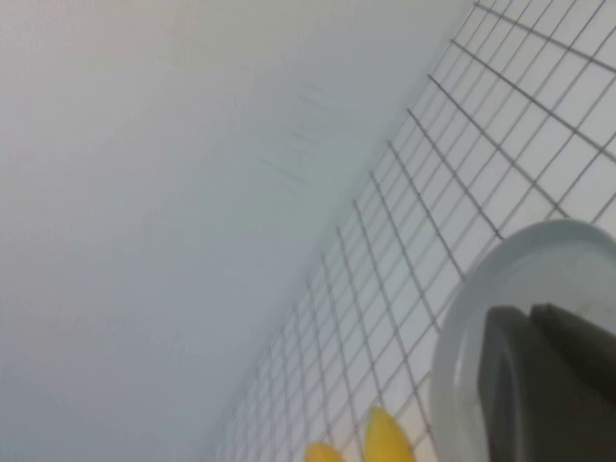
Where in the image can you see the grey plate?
[473, 309]

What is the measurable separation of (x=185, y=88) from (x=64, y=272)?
31.0 cm

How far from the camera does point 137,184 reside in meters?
0.757

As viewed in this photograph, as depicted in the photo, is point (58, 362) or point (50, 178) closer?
point (50, 178)

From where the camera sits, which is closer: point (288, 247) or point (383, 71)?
point (383, 71)

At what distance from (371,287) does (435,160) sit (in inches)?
6.40

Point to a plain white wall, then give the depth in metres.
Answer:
[144, 192], 0.763 metres

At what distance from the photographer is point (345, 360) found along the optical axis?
665 mm

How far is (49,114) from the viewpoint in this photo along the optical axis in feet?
2.304

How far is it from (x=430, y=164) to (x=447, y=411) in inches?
12.55

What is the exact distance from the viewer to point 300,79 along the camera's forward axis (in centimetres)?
71.8

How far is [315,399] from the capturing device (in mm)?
698

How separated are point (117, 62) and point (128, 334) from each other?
0.395 metres

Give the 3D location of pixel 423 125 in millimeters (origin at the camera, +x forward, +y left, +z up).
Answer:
(734, -147, 148)

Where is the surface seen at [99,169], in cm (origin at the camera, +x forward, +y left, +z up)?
(74.1, 26.1, 9.3)

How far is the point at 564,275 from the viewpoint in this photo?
1.285 feet

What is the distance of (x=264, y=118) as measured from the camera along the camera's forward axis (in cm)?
73.7

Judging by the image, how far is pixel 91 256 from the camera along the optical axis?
0.799 metres

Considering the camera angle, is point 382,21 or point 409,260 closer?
point 409,260
